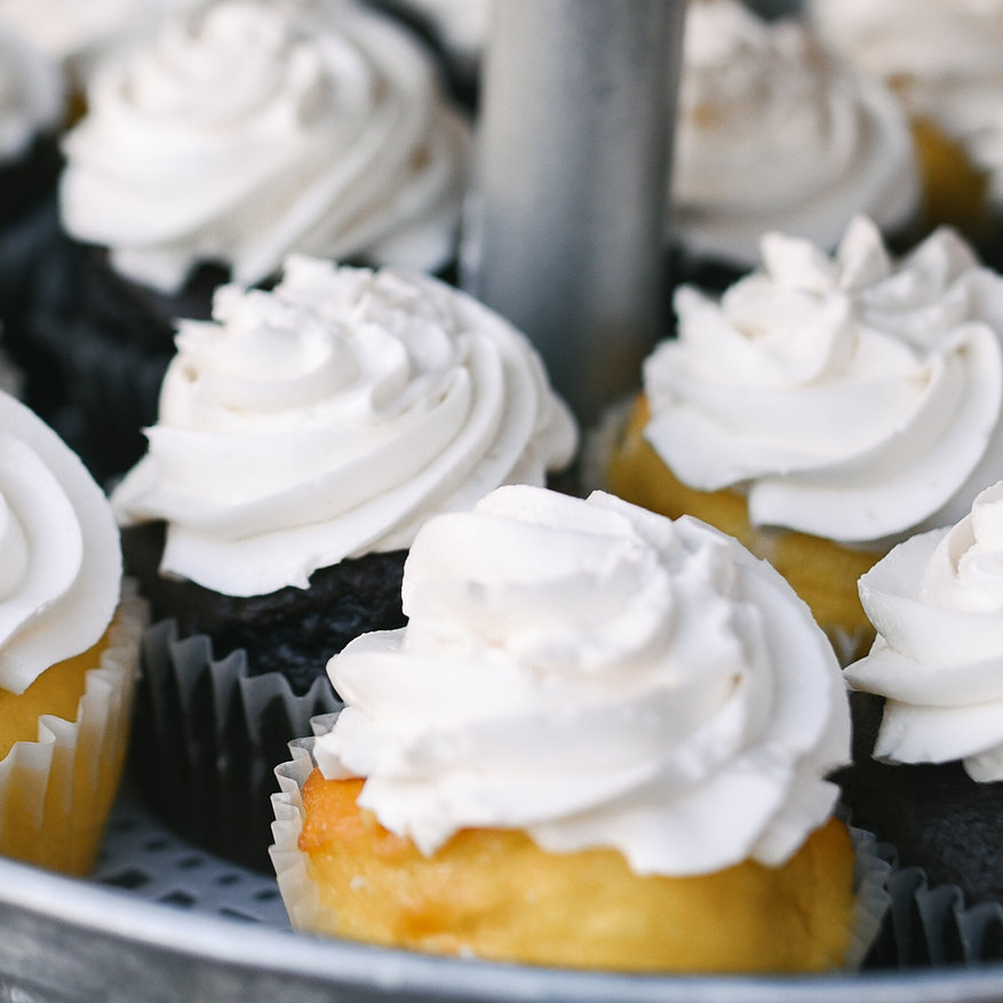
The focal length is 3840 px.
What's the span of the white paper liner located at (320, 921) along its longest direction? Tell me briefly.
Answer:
Probably 2.8 inches.
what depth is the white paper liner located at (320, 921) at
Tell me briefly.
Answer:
Somewhere near 17.3 inches.
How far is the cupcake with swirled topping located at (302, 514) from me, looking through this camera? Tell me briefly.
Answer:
I'd say 18.6 inches.
